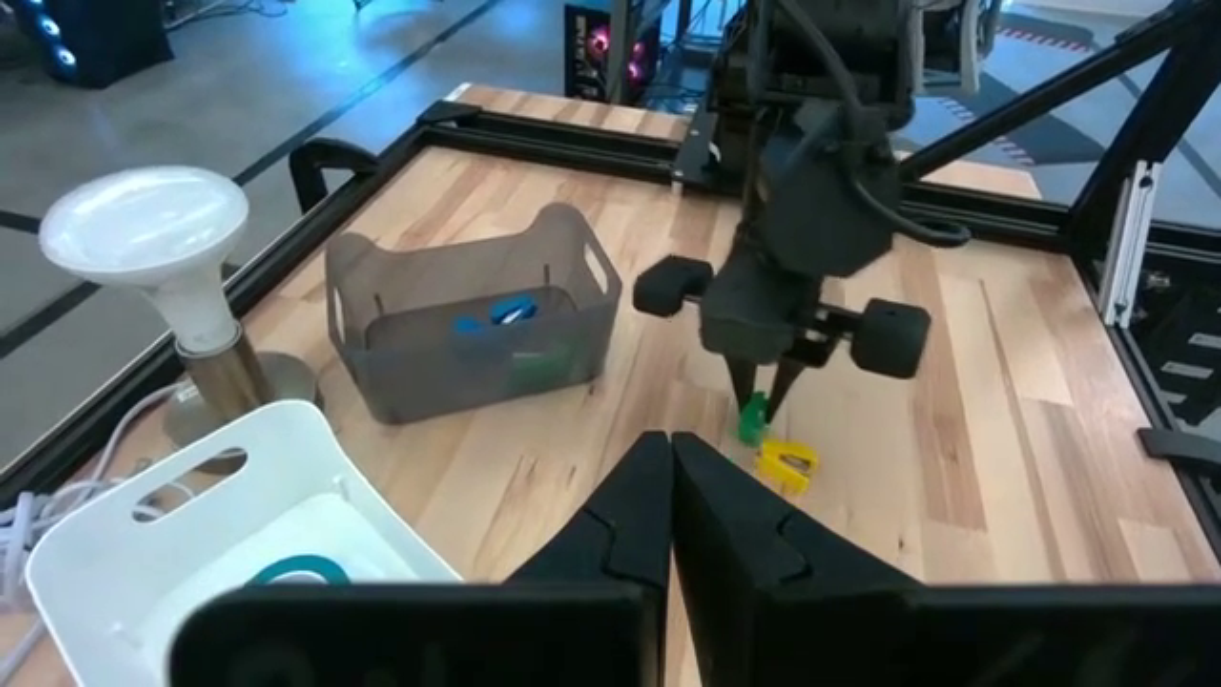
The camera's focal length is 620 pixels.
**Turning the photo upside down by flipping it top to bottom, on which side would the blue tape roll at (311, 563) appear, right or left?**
Left

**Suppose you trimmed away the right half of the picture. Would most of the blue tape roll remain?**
Yes

